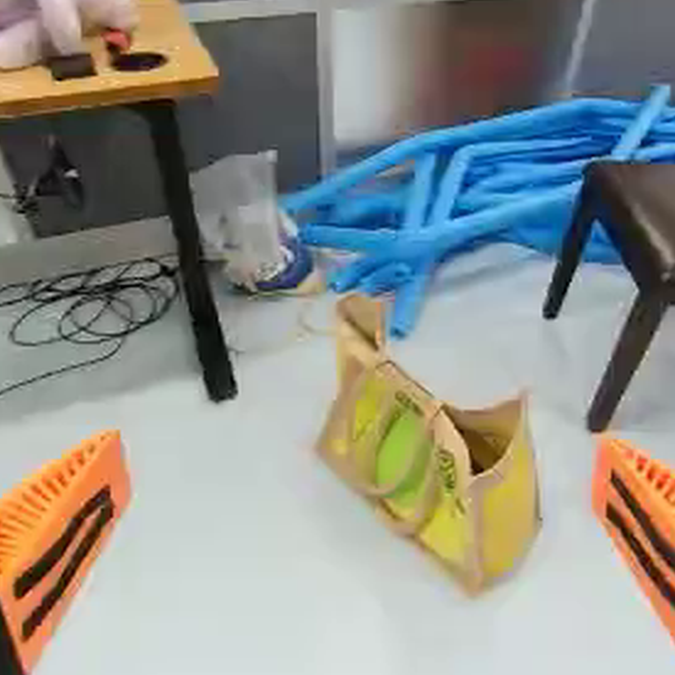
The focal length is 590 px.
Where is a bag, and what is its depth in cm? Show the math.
Pixel: (381, 438)
Edge pixels: (338, 362), (537, 526)
Apparent span = sqrt((537 - 338)**2 + (526 - 362)**2) = 258 px
True span ~ 45.7 cm
Depth = focal length * true span / apparent span = 590 * 45.7 / 258 = 104.5 cm
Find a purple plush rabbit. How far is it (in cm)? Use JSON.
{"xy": [18, 1], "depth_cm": 84.6}
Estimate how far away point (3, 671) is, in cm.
11.9
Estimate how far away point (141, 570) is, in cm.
102.9
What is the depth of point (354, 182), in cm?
173.4
